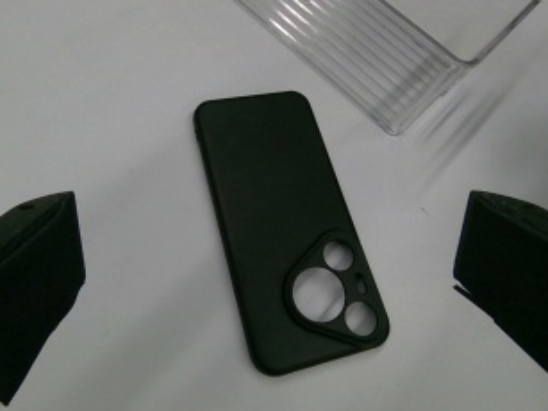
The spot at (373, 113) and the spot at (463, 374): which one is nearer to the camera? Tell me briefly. The spot at (463, 374), by the look of it.
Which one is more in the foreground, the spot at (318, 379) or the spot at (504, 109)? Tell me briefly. The spot at (318, 379) is nearer.
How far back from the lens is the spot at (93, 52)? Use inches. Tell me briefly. It's roughly 9.8 inches from the lens.
